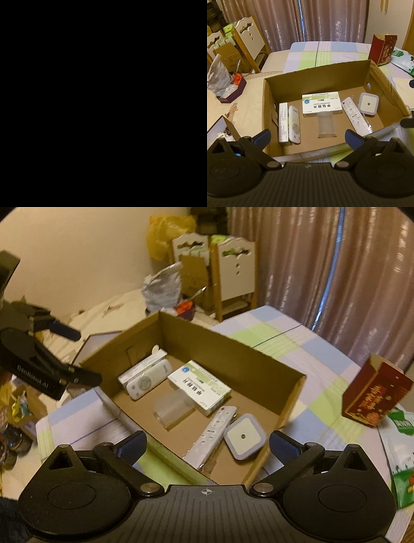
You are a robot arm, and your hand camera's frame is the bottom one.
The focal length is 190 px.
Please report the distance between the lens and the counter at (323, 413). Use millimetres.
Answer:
370 mm, roughly.
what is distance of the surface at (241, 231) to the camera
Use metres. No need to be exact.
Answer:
It's roughly 1.36 m from the lens.
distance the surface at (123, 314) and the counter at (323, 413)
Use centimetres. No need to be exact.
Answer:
Best guess: 131 cm.
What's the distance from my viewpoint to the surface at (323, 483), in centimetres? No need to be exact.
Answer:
The surface at (323, 483) sits about 5 cm away.
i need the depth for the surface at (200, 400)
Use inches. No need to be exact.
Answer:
It's about 15 in away.
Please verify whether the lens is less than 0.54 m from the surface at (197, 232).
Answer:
no
